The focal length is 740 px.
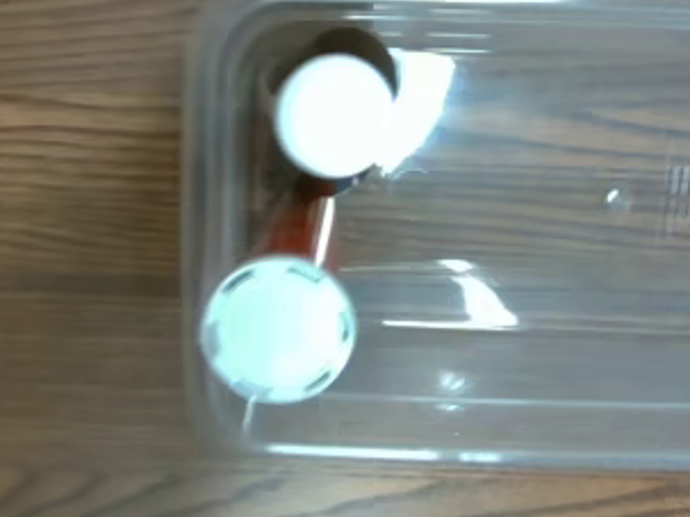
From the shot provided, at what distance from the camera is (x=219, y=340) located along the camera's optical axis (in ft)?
0.539

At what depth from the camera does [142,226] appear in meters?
0.296

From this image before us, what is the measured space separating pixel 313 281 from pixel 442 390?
17.4cm

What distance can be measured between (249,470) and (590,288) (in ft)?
0.544

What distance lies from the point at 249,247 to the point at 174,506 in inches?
4.88

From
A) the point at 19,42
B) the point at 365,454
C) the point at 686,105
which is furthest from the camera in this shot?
the point at 365,454

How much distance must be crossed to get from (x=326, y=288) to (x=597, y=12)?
0.191m

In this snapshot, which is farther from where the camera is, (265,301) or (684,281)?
(684,281)

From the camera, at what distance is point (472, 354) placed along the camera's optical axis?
0.317 m

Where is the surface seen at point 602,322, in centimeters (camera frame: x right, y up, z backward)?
(10.8, -2.7, -31.7)

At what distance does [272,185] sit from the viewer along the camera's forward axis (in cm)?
29.6

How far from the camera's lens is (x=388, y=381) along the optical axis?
1.040 ft

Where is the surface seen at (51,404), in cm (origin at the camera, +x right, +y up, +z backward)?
(-12.7, -6.3, -31.0)

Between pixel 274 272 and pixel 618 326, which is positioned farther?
pixel 618 326

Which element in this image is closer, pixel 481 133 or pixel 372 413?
pixel 481 133

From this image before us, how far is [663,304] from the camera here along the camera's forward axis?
1.040ft

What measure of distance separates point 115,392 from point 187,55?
5.64 inches

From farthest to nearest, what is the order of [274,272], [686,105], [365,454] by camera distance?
[365,454], [686,105], [274,272]

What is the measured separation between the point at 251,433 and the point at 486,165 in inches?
5.91

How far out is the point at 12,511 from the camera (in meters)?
0.320

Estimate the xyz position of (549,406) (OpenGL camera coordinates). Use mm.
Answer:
(88, -64, -324)

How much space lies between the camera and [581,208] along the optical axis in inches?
12.05

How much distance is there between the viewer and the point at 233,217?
0.977ft
